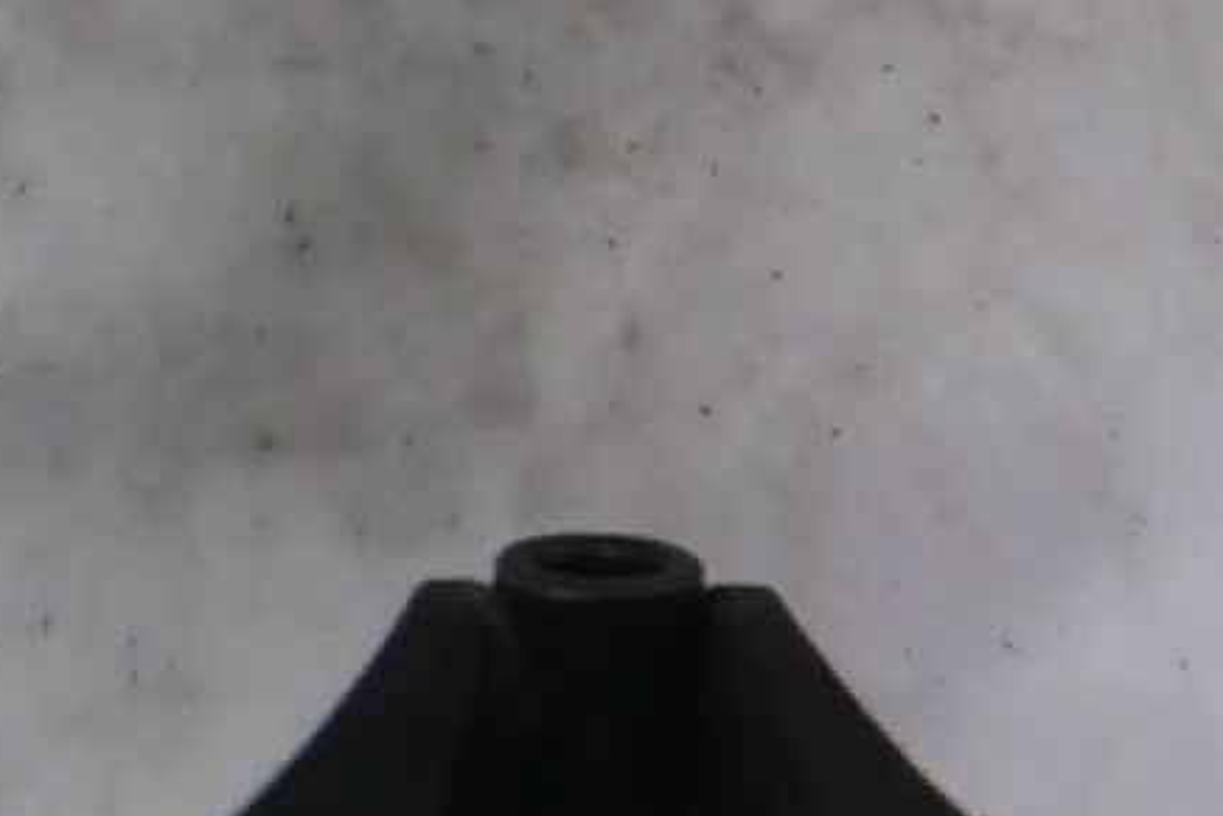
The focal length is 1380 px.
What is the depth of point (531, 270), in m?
0.158
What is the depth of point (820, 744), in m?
0.089
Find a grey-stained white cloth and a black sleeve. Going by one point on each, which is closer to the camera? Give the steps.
Grey-stained white cloth: at (506, 105), depth ≈ 15.7 cm
Black sleeve: at (596, 764), depth ≈ 10.5 cm
Comparison: 10.5 < 15.7
Closer to the camera: black sleeve
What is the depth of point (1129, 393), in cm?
17.3
